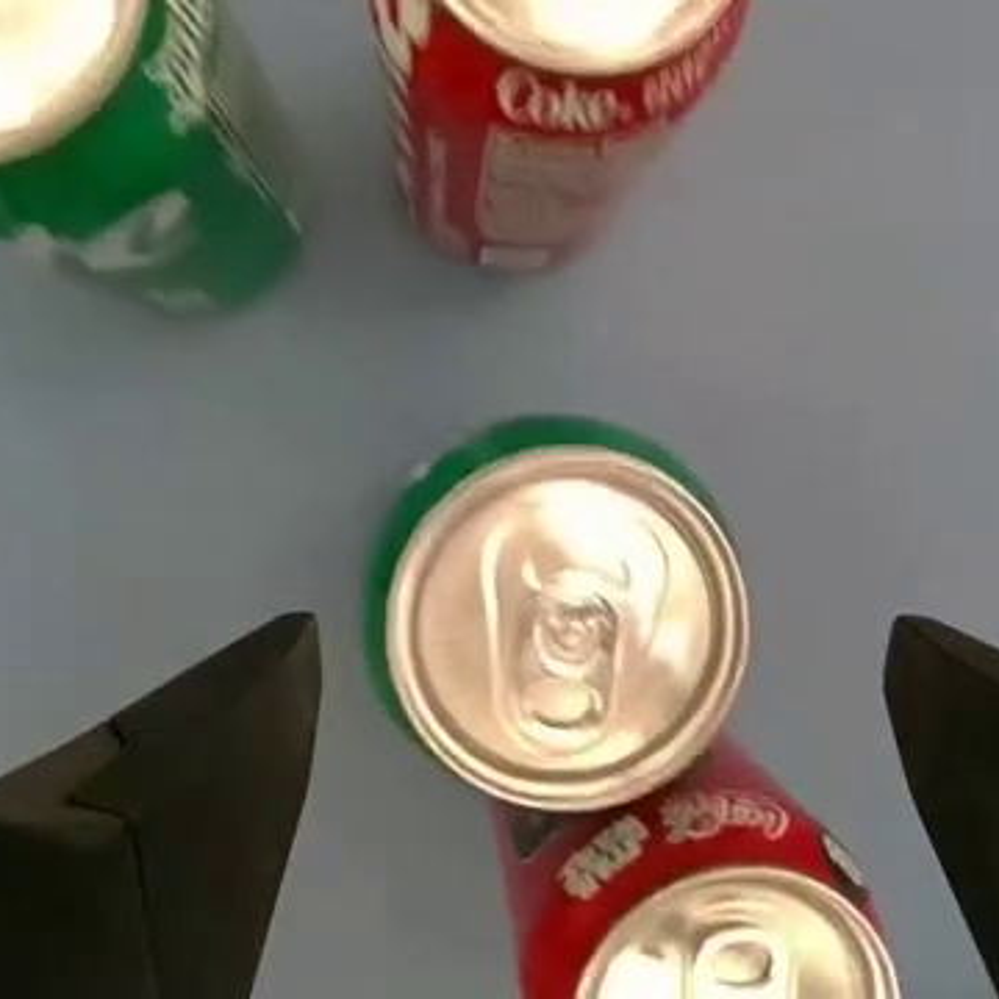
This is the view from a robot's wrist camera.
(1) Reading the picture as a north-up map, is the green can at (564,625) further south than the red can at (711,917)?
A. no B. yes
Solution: A.
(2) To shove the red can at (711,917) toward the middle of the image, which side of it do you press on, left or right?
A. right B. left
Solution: A.
